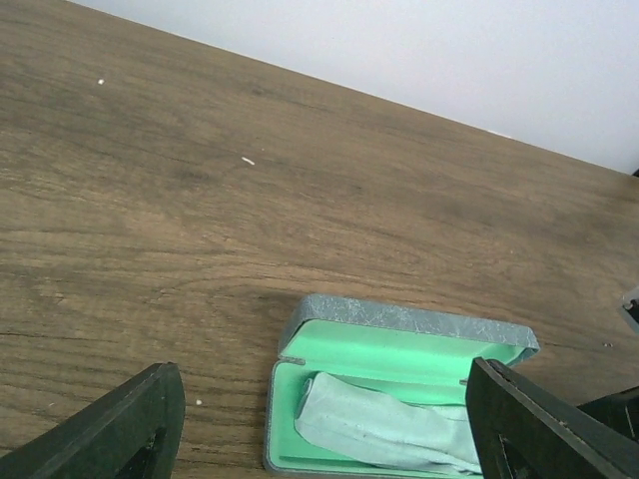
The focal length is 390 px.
Relative to my fingertips, how far to the side is the case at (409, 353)? Roughly is fine. Use a full sentence. -> The horizontal offset in the image from the tool tip to the case is 6cm to the right.
Need the vertical delta between the gripper's pointing axis and the cloth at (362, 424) in gripper coordinates. Roughly is fine. Use a full sentence. -> Viewed through the wrist-mounted camera, the cloth is displaced vertically from the gripper's boresight by 14cm down.
Advance the TCP 10cm along its approach direction: would it remain short of the case? Answer yes or no. -> Yes
fingertips to the cloth, forward component along the gripper's axis only? Roughly is fine. Use a full sentence. -> Along the tool axis, the cloth sits beyond the tool tip by 11cm.
